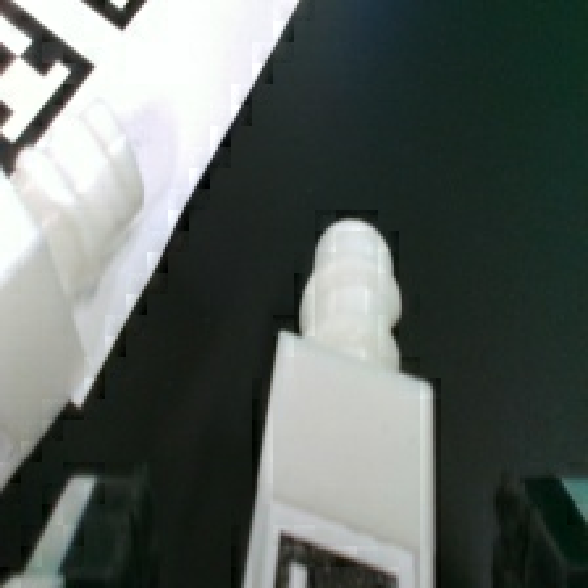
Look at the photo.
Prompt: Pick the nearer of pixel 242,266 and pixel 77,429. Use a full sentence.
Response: Of the two, pixel 242,266 and pixel 77,429, the one nearest the camera is pixel 77,429.

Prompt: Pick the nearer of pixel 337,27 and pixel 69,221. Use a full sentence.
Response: Of the two, pixel 337,27 and pixel 69,221, the one nearest the camera is pixel 69,221.

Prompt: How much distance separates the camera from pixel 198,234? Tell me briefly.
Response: The image puts pixel 198,234 at a depth of 5.0 inches.

